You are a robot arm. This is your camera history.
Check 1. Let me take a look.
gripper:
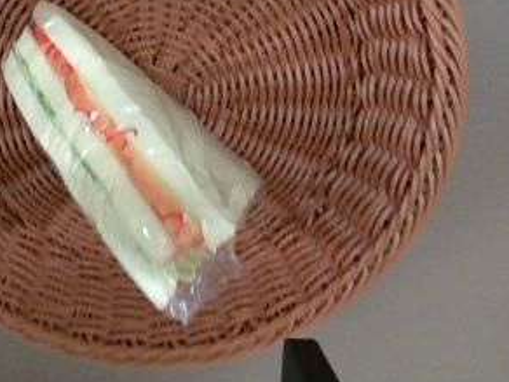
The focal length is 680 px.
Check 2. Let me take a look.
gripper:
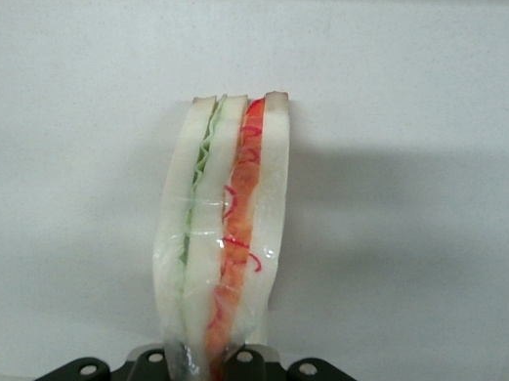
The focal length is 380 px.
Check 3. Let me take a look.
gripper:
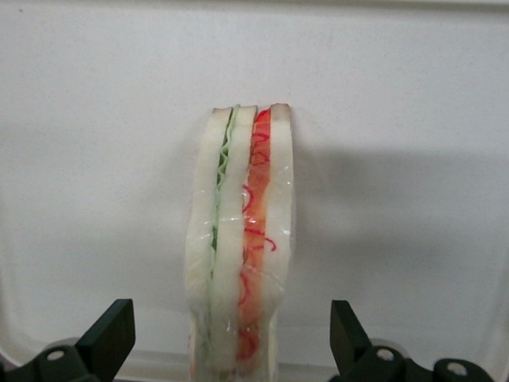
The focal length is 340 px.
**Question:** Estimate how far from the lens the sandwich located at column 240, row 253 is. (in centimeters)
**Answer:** 15.0 cm

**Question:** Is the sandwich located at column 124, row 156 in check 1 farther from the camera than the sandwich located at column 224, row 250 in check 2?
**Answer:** Yes

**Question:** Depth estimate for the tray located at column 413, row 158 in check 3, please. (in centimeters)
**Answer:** 20.1 cm

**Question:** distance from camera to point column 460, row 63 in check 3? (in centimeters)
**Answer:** 18.5 cm

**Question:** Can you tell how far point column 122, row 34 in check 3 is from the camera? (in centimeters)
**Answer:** 19.5 cm

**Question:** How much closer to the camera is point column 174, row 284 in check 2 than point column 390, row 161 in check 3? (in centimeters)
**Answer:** 7.1 cm

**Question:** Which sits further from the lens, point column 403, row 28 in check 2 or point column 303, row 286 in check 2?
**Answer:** Point column 303, row 286 in check 2

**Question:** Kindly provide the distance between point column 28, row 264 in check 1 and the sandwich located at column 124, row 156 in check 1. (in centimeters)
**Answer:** 13.1 cm

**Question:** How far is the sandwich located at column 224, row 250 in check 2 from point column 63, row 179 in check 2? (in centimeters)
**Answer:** 12.8 cm

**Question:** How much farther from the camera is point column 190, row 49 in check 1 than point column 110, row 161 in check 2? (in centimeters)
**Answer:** 13.1 cm

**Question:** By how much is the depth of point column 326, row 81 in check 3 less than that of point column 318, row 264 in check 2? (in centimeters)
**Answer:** 2.9 cm

